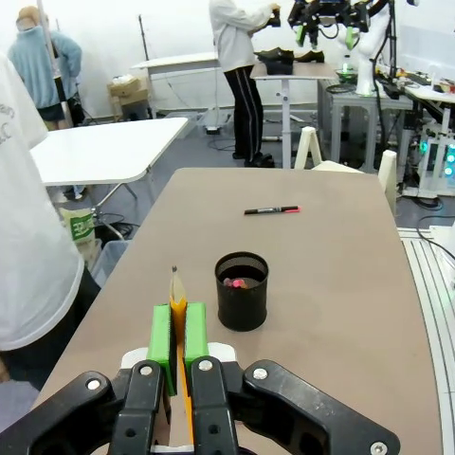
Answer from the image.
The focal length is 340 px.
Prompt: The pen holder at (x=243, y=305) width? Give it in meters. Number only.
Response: 0.072

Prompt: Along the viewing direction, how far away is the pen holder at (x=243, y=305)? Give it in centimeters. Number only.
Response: 50.0

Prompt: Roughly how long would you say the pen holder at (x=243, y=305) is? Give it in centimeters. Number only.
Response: 12.7

